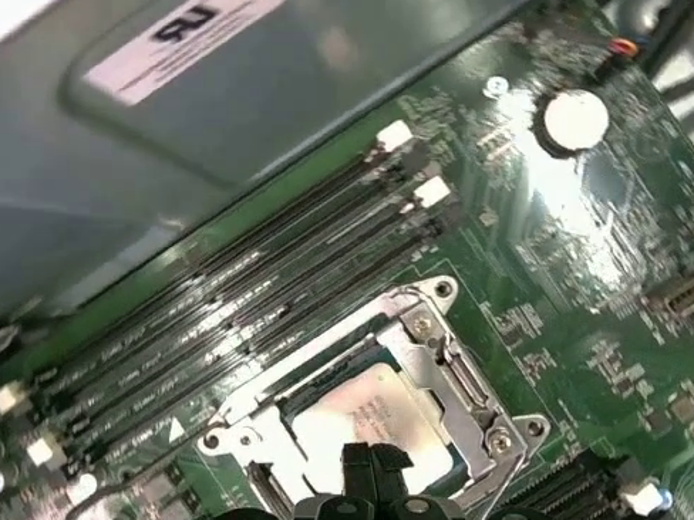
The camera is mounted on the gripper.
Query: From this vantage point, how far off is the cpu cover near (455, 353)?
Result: Close to 18.4 cm.
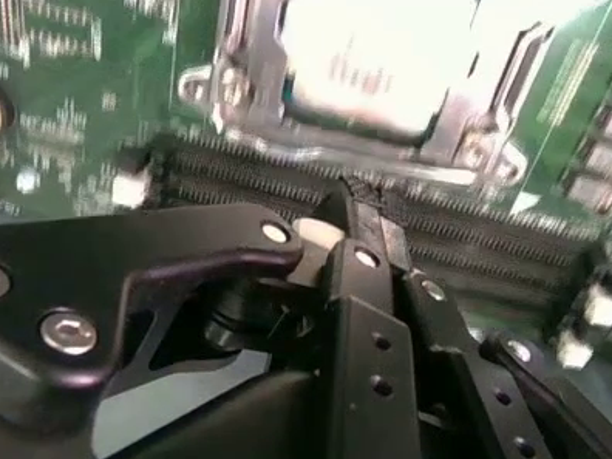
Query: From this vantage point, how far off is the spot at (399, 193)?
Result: Close to 18.8 cm.
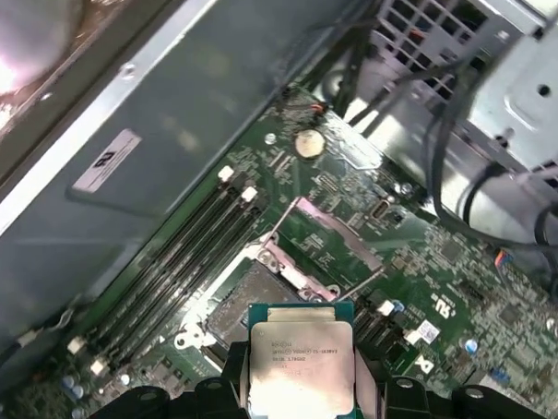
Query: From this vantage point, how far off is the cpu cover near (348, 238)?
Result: Close to 25.3 cm.
